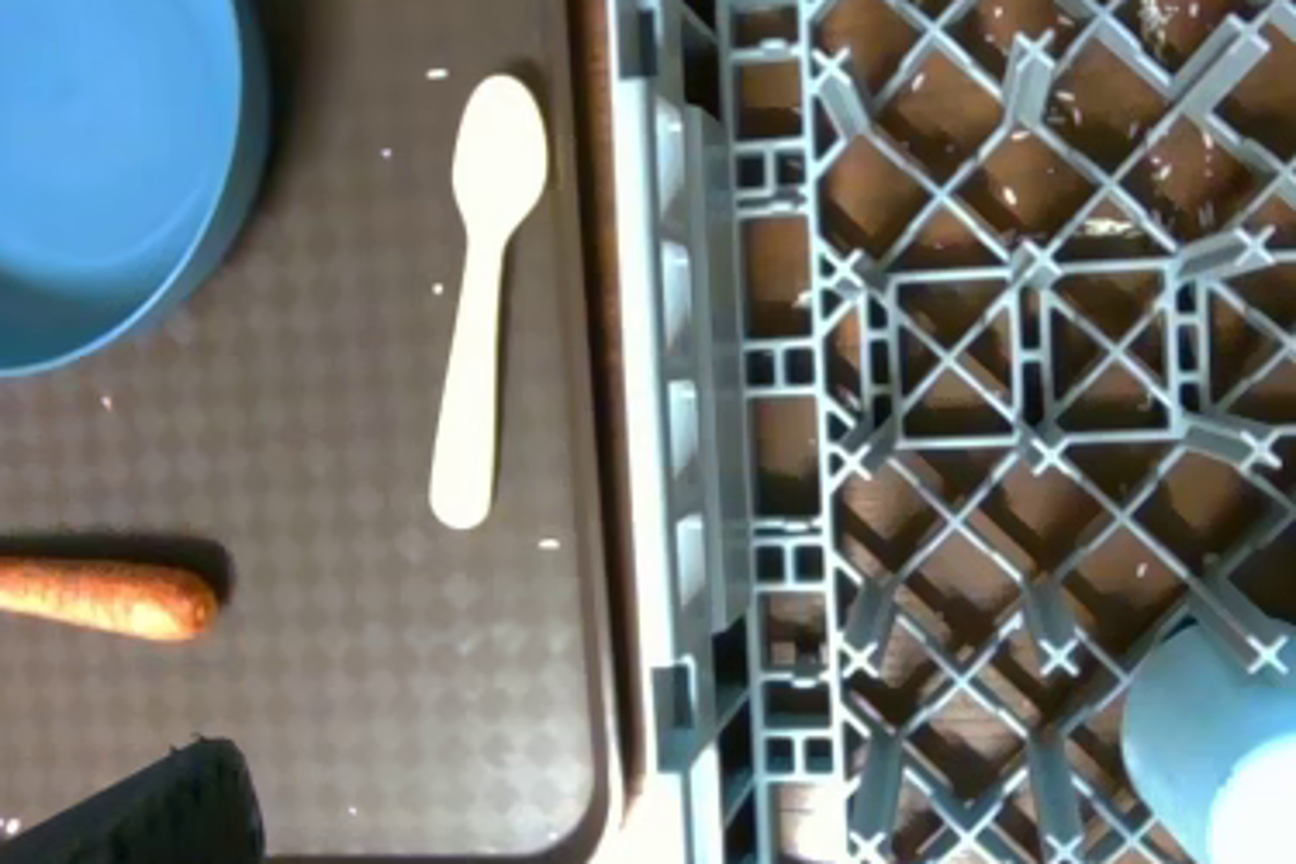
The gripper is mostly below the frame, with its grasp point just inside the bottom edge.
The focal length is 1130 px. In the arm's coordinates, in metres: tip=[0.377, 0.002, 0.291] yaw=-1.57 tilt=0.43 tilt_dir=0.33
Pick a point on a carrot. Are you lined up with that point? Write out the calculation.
Carrot: at (133, 599)
Spot straight below the gripper: (918, 502)
Gap right in the picture: about -0.288 m
Gap up in the picture: about -0.040 m
Picture right, in the arm's axes = (cos(yaw), sin(yaw)) = (cos(-1.57), sin(-1.57)) = (0.001, -1.000)
Picture up, in the arm's axes = (-sin(yaw), cos(yaw)) = (1.000, 0.001)
Move = gap right * picture right + gap up * picture up = -0.288 * (0.001, -1.000) + (-0.040) * (1.000, 0.001) = (-0.040, 0.288) m
New position = tip + move = (0.377, 0.002) + (-0.040, 0.288) = (0.337, 0.290) m
Length of the move = sqrt((-0.040)^2 + 0.288^2) = 0.291 m
Lined up (within 0.02 m)? 0.291 >= 0.02, so no
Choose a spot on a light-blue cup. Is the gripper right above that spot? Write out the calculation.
Light-blue cup: at (1238, 741)
Spot straight below the gripper: (918, 502)
Gap right in the picture: about 0.086 m
Gap up in the picture: about -0.052 m
Picture right, in the arm's axes = (cos(yaw), sin(yaw)) = (cos(-1.57), sin(-1.57)) = (0.001, -1.000)
Picture up, in the arm's axes = (-sin(yaw), cos(yaw)) = (1.000, 0.001)
Move = gap right * picture right + gap up * picture up = 0.086 * (0.001, -1.000) + (-0.052) * (1.000, 0.001) = (-0.052, -0.086) m
New position = tip + move = (0.377, 0.002) + (-0.052, -0.086) = (0.325, -0.084) m
Length of the move = sqrt((-0.052)^2 + (-0.086)^2) = 0.100 m
Lined up (within 0.02 m)? 0.100 >= 0.02, so no
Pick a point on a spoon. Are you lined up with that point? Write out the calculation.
Spoon: at (502, 126)
Spot straight below the gripper: (918, 502)
Gap right in the picture: about -0.145 m
Gap up in the picture: about 0.131 m
Picture right, in the arm's axes = (cos(yaw), sin(yaw)) = (cos(-1.57), sin(-1.57)) = (0.001, -1.000)
Picture up, in the arm's axes = (-sin(yaw), cos(yaw)) = (1.000, 0.001)
Move = gap right * picture right + gap up * picture up = -0.145 * (0.001, -1.000) + 0.131 * (1.000, 0.001) = (0.131, 0.145) m
New position = tip + move = (0.377, 0.002) + (0.131, 0.145) = (0.508, 0.147) m
Length of the move = sqrt(0.131^2 + 0.145^2) = 0.195 m
Lined up (within 0.02 m)? 0.195 >= 0.02, so no
